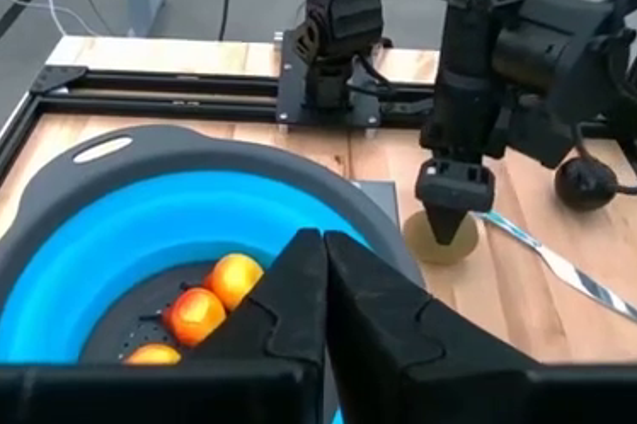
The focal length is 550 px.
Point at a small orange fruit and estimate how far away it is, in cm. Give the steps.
Position in the image: (237, 275)
Edge pixels: (217, 296), (251, 257)
Span in pixels = √((251 - 217)² + (296 - 257)²) = 52 px
Actual span ≈ 2.8 cm
Depth = focal length × actual span / span in pixels = 550 × 2.8 / 52 = 29.6 cm
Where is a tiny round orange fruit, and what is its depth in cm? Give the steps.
Position in the image: (195, 314)
Edge pixels: (174, 336), (215, 295)
Span in pixels = √((215 - 174)² + (336 - 295)²) = 58 px
Actual span ≈ 3.0 cm
Depth = focal length × actual span / span in pixels = 550 × 3.0 / 58 = 28.4 cm
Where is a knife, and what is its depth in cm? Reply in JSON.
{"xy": [562, 268], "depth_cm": 53.2}
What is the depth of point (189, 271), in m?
0.330
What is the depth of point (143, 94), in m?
0.717
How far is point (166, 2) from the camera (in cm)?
262.3
